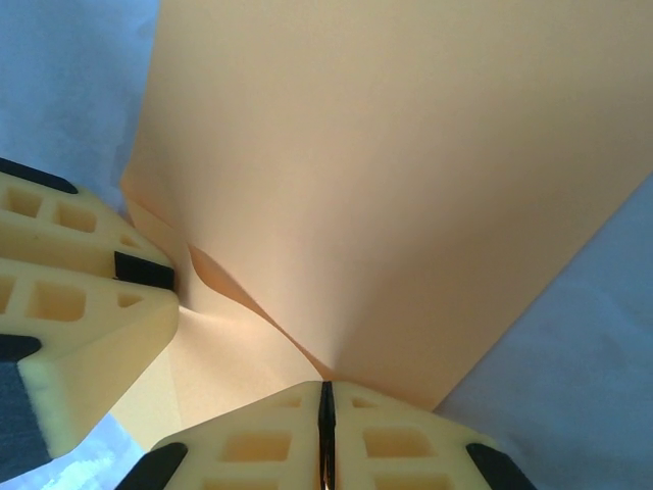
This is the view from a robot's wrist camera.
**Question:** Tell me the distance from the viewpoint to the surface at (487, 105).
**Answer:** That's 6.3 cm.

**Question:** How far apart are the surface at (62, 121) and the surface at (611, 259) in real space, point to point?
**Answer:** Estimated: 14.6 cm.

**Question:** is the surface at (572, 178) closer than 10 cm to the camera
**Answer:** Yes

